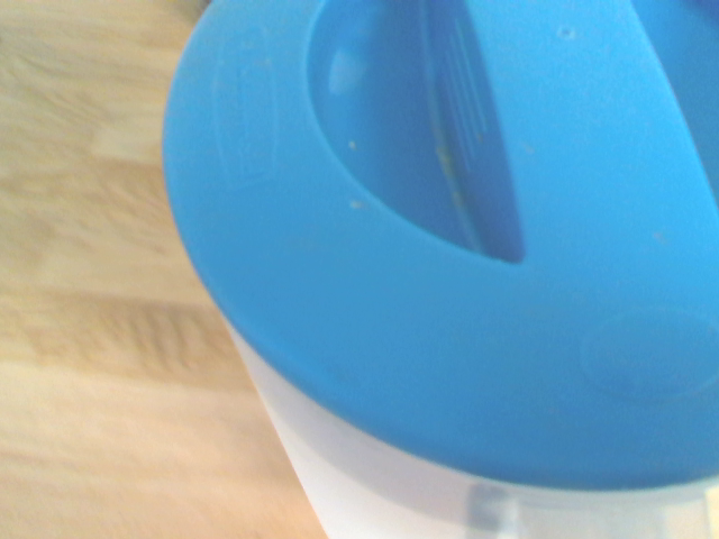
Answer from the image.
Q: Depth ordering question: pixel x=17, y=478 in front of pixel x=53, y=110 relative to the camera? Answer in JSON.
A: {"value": true}
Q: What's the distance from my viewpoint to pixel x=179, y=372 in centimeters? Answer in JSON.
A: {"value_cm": 38.9}
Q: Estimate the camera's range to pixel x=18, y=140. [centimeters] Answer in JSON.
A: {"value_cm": 45.8}
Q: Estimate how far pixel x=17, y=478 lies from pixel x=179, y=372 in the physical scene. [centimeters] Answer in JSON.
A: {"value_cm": 9.6}
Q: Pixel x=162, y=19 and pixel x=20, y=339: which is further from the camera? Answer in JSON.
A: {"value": "pixel x=162, y=19"}
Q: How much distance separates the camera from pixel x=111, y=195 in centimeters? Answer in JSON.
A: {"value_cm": 44.1}
